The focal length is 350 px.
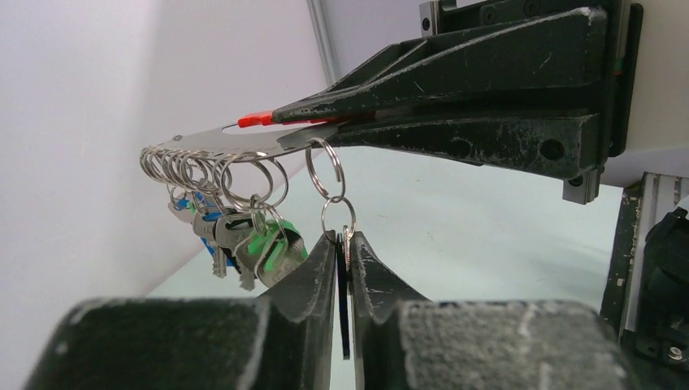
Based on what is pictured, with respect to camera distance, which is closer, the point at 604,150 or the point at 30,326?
the point at 604,150

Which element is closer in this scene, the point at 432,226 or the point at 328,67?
the point at 432,226

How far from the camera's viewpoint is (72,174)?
1.814 ft

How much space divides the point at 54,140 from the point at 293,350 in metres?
0.656

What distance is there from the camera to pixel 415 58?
162 millimetres

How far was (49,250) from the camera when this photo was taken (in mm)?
551

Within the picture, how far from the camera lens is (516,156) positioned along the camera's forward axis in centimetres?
12.8

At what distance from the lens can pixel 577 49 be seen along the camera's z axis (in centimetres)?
10.3

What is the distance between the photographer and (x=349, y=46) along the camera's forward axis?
903 millimetres

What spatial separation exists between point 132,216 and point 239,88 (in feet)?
1.112

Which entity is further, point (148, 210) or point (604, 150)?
point (148, 210)

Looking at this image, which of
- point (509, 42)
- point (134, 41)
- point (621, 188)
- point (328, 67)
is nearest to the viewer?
point (509, 42)

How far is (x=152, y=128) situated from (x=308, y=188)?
367mm

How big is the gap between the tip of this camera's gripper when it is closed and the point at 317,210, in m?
0.644

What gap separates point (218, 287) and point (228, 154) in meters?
0.586

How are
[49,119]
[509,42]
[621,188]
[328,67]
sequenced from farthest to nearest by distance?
[328,67] > [621,188] > [49,119] > [509,42]

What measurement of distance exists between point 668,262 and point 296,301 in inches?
19.76

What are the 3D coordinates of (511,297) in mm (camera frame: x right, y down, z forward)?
(246, 153, 520)

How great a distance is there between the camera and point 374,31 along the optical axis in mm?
842

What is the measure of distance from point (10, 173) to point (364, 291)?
638 mm

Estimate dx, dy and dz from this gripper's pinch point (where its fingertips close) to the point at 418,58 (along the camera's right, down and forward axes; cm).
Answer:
(3.5, -8.3, 1.2)

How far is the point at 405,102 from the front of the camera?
137mm

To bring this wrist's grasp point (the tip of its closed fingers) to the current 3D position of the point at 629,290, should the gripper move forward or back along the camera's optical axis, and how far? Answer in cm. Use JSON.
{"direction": "forward", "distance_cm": 33.4}

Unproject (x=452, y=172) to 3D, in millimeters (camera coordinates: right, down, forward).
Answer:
(242, -52, 805)

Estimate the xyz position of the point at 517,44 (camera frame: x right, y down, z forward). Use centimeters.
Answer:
(5.5, -4.9, 11.3)

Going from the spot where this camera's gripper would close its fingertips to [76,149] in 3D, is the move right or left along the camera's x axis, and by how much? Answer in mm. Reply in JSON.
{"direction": "left", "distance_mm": 429}

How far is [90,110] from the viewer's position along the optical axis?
0.555m
